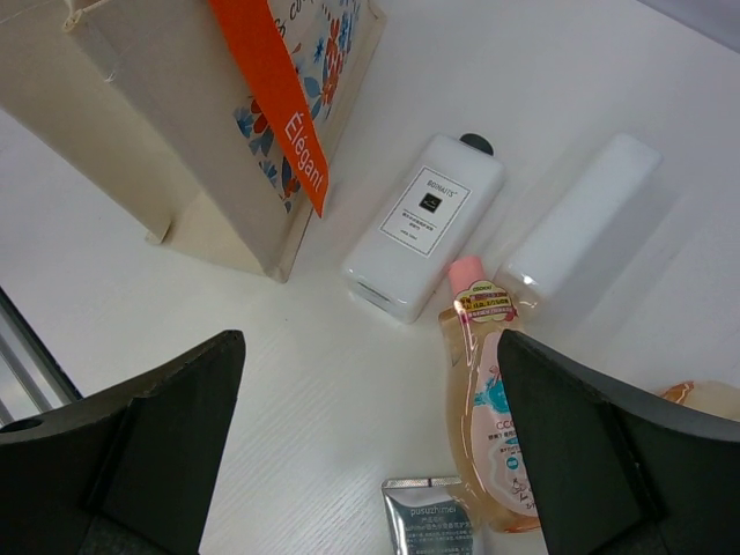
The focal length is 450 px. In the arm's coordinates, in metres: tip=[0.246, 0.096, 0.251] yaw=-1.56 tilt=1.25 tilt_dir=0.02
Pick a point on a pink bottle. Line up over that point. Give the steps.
Pink bottle: pixel (491, 428)
Going straight down, the gripper lands at: (386, 415)
Error right in the picture ≈ 0.075 m
Error up in the picture ≈ -0.015 m
Picture right, in the arm's axes = (cos(yaw), sin(yaw)) = (cos(-1.56), sin(-1.56)) = (0.011, -1.000)
Picture up, in the arm's axes = (-sin(yaw), cos(yaw)) = (1.000, 0.011)
Move = error right × picture right + error up × picture up = 0.075 × (0.011, -1.000) + (-0.015) × (1.000, 0.011) = (-0.014, -0.075) m
Target = tip + move = (0.246, 0.096) + (-0.014, -0.075) = (0.232, 0.021) m
Distance to move = √((-0.014)² + (-0.075)²) = 0.076 m
Lined up before moving (within 0.02 m)? 0.076 ≥ 0.02, so no
